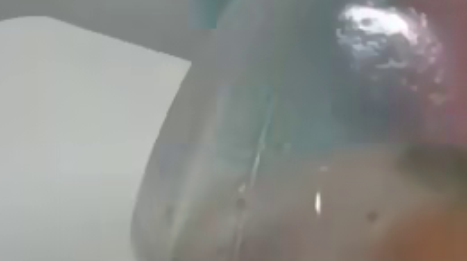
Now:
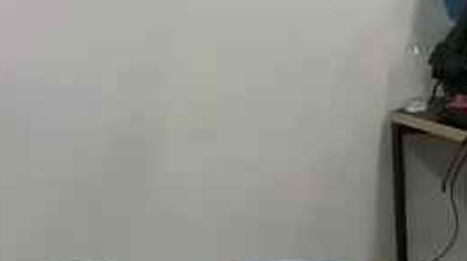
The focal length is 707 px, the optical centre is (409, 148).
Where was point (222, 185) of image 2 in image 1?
[136, 8]
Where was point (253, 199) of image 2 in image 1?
[168, 26]
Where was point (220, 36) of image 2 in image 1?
out of view
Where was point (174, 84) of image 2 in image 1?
out of view
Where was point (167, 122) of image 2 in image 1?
out of view
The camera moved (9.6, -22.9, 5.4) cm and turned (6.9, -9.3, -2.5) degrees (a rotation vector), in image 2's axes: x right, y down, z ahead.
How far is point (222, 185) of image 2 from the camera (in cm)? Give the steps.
Same point in image 1: (136, 8)
Lens distortion: small
With the camera's turn undone = (136, 8) rotated by (-6.9, 9.3, 2.5) degrees = (269, 91)
Disparity in y = 91 - 185 = -94 px
Pixels from centre = 91 - 148 = -57 px
Depth = (focal length · move down - pixels from centre · move ahead) / disparity = (707 · (-22.9) - (-57) · 5.4) / (-94) = (-16190.3 - (-307.8)) / (-94) = -15882.5 / (-94) = 169.0 cm
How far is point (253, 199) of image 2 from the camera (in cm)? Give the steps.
Same point in image 1: (168, 26)
Lens distortion: small
With the camera's turn undone = (168, 26) rotated by (-6.9, 9.3, 2.5) degrees = (296, 108)
Disparity in y = 108 - 199 = -91 px
Pixels from centre = 108 - 148 = -40 px
Depth = (focal length · move down - pixels from centre · move ahead) / disparity = (707 · (-22.9) - (-40) · 5.4) / (-91) = (-16190.3 - (-216)) / (-91) = -15974.3 / (-91) = 175.5 cm
